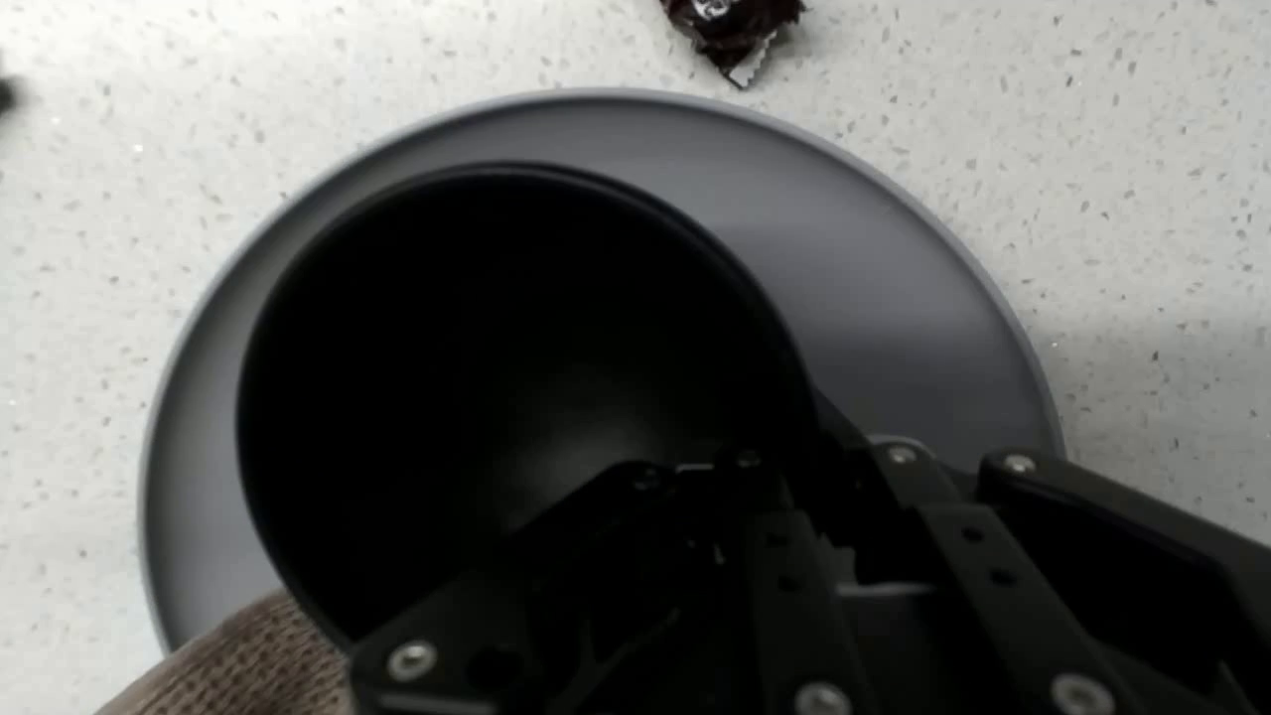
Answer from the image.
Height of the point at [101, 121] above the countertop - 0.0 inches.
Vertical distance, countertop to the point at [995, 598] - 5.2 inches.
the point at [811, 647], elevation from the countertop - 5.5 inches.
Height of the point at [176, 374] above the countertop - 0.7 inches.
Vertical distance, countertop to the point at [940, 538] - 4.7 inches.
